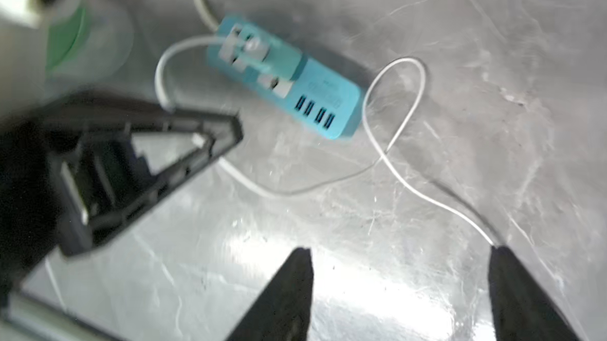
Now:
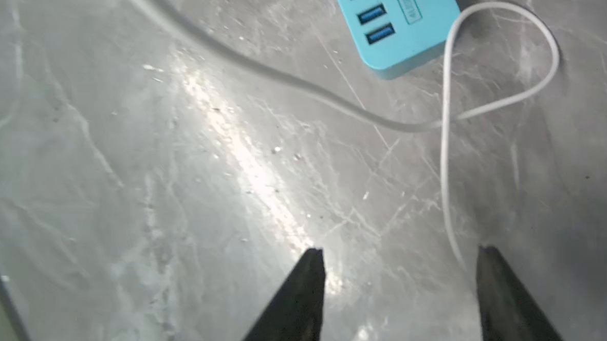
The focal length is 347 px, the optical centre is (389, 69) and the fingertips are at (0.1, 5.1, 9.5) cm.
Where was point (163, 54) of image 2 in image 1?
[238, 211]
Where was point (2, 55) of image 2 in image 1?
[157, 277]
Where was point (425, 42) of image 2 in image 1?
[350, 109]
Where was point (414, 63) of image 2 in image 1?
[355, 121]
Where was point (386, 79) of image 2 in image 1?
[349, 137]
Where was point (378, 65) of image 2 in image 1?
[337, 134]
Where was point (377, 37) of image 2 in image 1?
[329, 123]
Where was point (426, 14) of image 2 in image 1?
[343, 97]
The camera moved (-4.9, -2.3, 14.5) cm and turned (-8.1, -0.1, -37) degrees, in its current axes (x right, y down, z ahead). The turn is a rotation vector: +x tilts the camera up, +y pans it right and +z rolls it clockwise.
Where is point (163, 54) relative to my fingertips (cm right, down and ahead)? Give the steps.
In image 1: (238, 211)
Lens distortion: small, but non-square pixels can throw off triangulation
Estimated depth ≈ 20.0 cm
Right of the camera = (x - centre x) · depth / focal length = (163 - 389) · 20.0 / 347 = -13.0 cm
Down from the camera = (y - centre y) · depth / focal length = (54 - 69) · 20.0 / 347 = -0.9 cm
From the fingertips = (right, down, depth) - fingertips = (-13.0, -0.9, 20.0) - (0.1, 5.1, 9.5) = (-13.1, -6.0, 10.5) cm
Between the fingers? no
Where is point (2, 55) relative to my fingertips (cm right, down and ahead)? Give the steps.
In image 1: (157, 277)
Lens distortion: small, but non-square pixels can throw off triangulation
Estimated depth ≈ 20.9 cm
Right of the camera ≈ -23.5 cm
Down from the camera ≈ -0.8 cm
From the fingertips = (right, down, depth) - fingertips = (-23.5, -0.8, 20.9) - (0.1, 5.1, 9.5) = (-23.6, -5.9, 11.4) cm
Between the fingers? no
